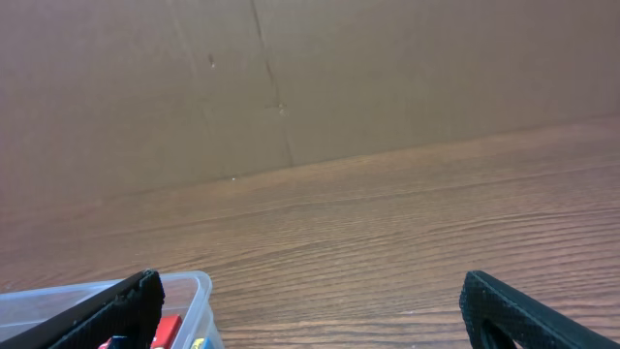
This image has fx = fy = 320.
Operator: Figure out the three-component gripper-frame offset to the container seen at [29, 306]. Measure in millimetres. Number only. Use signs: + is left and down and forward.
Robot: +245, +150, +127
